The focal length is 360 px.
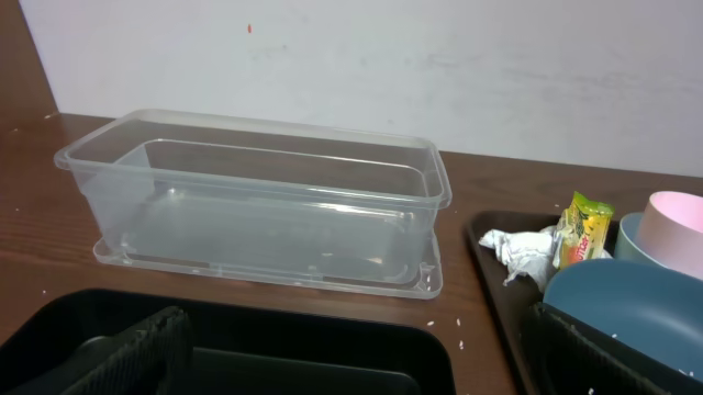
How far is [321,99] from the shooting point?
0.586 m

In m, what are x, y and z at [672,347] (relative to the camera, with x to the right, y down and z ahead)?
(0.261, 0.122, 0.290)

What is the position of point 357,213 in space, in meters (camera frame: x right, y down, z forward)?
(0.003, 0.012, 0.292)

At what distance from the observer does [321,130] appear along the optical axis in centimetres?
38.9

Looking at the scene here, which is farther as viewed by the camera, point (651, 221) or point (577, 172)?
point (577, 172)

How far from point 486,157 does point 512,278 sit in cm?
31.7

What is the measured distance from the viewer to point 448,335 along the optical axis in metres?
0.292

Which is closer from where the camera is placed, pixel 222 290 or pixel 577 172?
pixel 222 290

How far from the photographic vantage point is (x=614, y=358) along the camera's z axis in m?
0.065

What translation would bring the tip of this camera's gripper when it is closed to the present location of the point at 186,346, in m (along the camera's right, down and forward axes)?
(-0.045, 0.007, 0.001)

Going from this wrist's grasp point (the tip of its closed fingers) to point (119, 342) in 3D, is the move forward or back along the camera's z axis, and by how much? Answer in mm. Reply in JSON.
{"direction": "back", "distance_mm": 23}

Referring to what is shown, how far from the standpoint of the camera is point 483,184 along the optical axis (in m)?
0.522

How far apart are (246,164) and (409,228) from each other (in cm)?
21.1

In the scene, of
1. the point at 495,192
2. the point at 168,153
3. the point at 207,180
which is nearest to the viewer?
the point at 207,180

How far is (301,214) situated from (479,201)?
28.2cm

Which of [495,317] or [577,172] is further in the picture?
[577,172]

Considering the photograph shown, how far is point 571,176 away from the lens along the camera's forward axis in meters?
0.572

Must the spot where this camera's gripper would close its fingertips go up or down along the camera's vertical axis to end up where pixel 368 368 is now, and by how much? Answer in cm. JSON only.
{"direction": "down", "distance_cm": 8.9}

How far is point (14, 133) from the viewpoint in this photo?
21.39 inches

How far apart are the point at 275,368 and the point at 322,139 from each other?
0.227 m

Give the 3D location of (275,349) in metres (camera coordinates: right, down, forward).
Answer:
(-0.057, 0.109, 0.257)

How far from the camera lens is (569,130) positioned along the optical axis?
1.939 ft

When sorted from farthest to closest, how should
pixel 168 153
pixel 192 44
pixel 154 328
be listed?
pixel 192 44 > pixel 168 153 > pixel 154 328

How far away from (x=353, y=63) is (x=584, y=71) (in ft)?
1.173

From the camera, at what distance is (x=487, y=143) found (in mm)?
611

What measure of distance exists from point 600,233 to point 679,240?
5.7cm

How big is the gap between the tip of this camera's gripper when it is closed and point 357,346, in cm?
17.0
